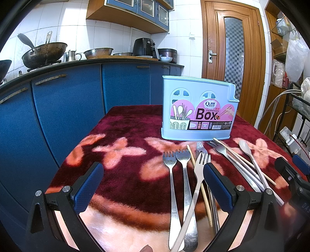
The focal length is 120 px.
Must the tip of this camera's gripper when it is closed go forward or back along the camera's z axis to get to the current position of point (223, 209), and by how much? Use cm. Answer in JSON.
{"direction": "back", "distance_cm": 7.2}

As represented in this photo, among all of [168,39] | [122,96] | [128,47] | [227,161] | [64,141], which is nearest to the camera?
[227,161]

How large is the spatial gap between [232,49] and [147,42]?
106.1 cm

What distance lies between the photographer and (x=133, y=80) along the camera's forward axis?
777mm

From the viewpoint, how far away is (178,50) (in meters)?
1.374

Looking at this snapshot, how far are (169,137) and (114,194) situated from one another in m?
0.182

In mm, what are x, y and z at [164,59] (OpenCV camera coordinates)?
(108, -776, 1148)

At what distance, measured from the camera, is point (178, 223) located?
101 millimetres

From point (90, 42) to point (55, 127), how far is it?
90.1cm

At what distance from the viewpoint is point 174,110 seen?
24.5 cm

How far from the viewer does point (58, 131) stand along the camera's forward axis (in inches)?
16.56

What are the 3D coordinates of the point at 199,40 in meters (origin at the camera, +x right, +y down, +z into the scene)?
(0.590, -1.175, 1.171)

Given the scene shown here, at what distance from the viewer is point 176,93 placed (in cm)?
23.0

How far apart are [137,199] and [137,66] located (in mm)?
829

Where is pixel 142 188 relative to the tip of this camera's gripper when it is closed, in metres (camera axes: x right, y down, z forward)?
(-0.016, 0.045, 0.016)

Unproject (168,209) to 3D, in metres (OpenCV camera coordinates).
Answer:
(0.017, 0.096, 0.120)

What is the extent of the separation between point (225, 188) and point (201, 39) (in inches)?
67.99

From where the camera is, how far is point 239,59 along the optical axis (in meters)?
1.018

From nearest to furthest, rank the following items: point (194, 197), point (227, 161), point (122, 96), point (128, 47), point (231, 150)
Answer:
point (194, 197) → point (227, 161) → point (231, 150) → point (122, 96) → point (128, 47)

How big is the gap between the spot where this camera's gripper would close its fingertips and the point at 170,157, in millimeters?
75

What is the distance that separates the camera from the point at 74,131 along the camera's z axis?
0.501 meters

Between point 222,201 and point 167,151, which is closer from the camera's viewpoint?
point 222,201

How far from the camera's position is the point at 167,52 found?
1234mm

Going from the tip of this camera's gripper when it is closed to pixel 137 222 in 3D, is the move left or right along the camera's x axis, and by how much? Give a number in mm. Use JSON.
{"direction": "left", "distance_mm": 19}

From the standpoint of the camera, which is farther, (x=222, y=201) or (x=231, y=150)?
(x=231, y=150)

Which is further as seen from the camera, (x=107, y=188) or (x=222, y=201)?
(x=107, y=188)

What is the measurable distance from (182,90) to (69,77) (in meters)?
0.500
